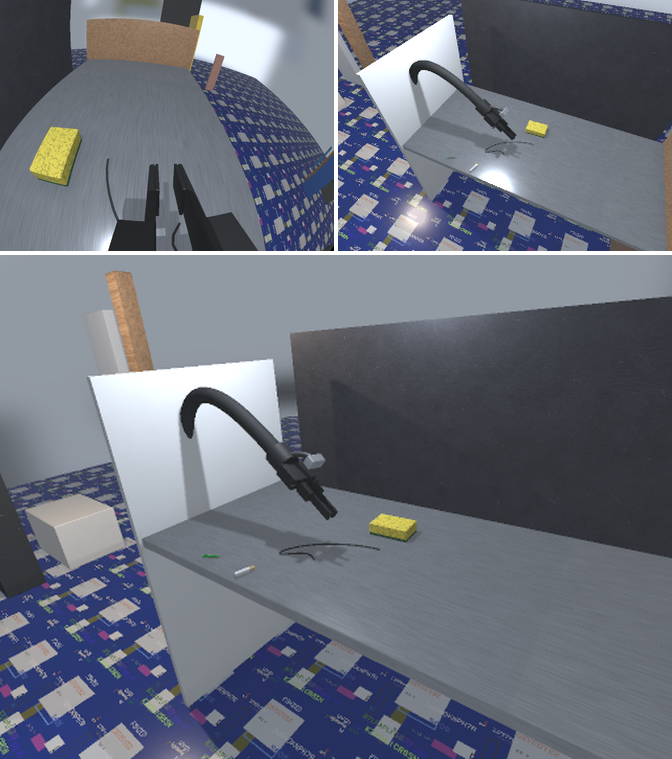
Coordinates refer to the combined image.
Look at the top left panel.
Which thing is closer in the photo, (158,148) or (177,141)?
(158,148)

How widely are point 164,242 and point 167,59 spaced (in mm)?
778

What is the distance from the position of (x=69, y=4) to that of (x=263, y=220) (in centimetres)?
202.1

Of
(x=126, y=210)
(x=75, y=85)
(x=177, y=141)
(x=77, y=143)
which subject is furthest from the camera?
(x=75, y=85)

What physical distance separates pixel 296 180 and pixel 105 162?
2.10m

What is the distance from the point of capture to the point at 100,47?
60.6 centimetres

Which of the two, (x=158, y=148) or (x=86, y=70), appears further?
(x=86, y=70)

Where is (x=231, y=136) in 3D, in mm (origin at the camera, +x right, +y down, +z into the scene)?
(755, 129, 1465)

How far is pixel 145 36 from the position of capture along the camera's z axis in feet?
1.97

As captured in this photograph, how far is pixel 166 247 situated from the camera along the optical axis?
5.55 inches

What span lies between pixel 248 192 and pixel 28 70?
0.81m

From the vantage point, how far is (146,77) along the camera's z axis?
1.753 ft

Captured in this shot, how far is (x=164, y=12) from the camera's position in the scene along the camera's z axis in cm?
159.1

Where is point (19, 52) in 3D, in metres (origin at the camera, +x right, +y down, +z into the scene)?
(-0.524, -0.262, 0.221)

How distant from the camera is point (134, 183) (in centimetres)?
21.2

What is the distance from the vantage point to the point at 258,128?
68.24 inches

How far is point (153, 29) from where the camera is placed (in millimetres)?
580
